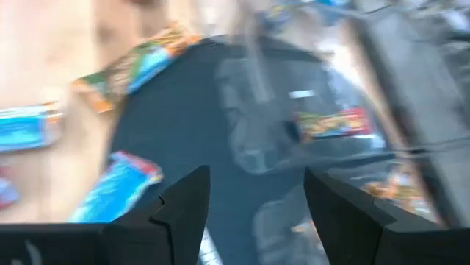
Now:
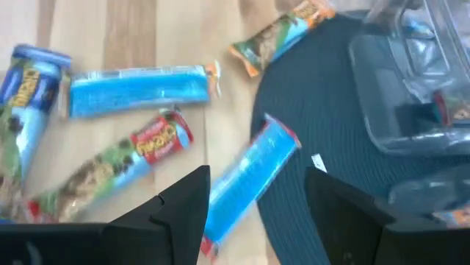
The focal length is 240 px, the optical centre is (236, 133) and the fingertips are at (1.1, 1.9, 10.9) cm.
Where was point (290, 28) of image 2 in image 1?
[148, 57]
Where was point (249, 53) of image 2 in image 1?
[99, 87]
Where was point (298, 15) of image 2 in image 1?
[159, 44]
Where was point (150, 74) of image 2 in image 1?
out of view
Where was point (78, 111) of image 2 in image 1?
out of view
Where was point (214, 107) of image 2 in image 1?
[55, 149]
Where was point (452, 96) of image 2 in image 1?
[309, 113]
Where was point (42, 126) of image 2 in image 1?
out of view
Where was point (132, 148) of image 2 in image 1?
out of view
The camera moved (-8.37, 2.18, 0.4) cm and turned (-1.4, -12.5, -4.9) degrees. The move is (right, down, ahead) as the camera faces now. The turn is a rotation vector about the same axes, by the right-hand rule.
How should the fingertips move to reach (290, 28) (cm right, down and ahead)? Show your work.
In image 1: (148, 57)
Lens distortion: small
With the camera's turn undone = (148, 57) rotated by (1.4, 12.5, 4.9) degrees = (210, 50)
Shift in x = 210 − 290 = -80 px
Pixels from centre = 210 − 236 = -26 px
Depth = (focal length × move right − pixels from centre × move ahead) / shift = (240 × (-8.37) − (-26) × 0.4) / (-80) = (-2008.8 − (-10.4)) / (-80) = -1998.4 / (-80) = 25.0 cm
Right of the camera ≈ 5.7 cm
Down from the camera ≈ -11.1 cm
Offset = (right, down, depth) − fingertips = (5.7, -11.1, 25.0) − (1.1, 1.9, 10.9) = (4.6, -13.0, 14.1) cm
Between the fingers? no
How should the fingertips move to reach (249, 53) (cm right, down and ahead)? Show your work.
In image 1: (99, 87)
Lens distortion: small
With the camera's turn undone = (99, 87) rotated by (1.4, 12.5, 4.9) degrees = (165, 77)
Shift in x = 165 − 249 = -84 px
Pixels from centre = 165 − 236 = -71 px
Depth = (focal length × move right − pixels from centre × move ahead) / shift = (240 × (-8.37) − (-71) × 0.4) / (-84) = (-2008.8 − (-28.4)) / (-84) = -1980.4 / (-84) = 23.6 cm
Right of the camera = (x − centre x) × depth / focal length = (249 − 236) × 23.6 / 240 = 1.3 cm
Down from the camera = (y − centre y) × depth / focal length = (53 − 133) × 23.6 / 240 = -7.9 cm
Offset = (right, down, depth) − fingertips = (1.3, -7.9, 23.6) − (1.1, 1.9, 10.9) = (0.2, -9.8, 12.7) cm
Between the fingers? no
